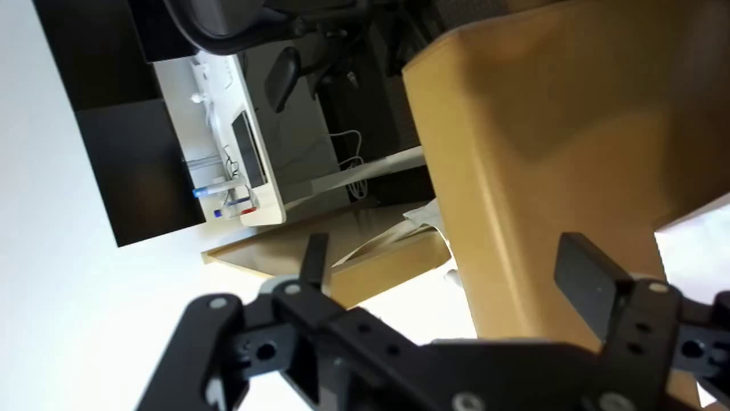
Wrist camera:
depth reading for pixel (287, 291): 0.11 m
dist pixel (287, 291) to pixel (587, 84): 0.49 m
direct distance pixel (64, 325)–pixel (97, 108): 0.89 m
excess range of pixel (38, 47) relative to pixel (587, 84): 1.18 m
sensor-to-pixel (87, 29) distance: 1.71 m
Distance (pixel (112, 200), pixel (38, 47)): 0.66 m
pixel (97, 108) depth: 1.73 m
